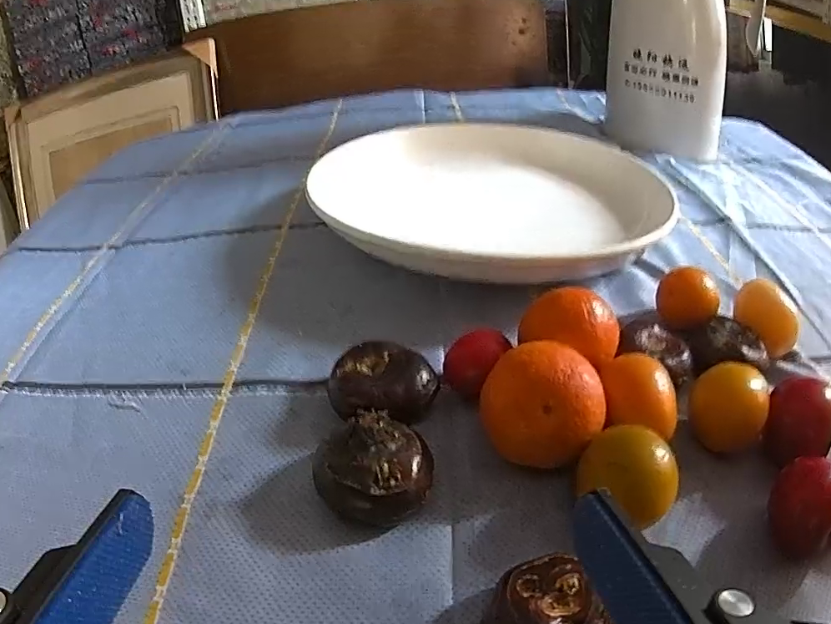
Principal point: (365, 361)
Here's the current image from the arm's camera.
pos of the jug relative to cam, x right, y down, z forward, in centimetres (30.5, -33.9, 35.8)
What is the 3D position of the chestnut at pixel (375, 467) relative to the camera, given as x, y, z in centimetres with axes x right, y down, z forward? (0.5, 3.8, 16.8)
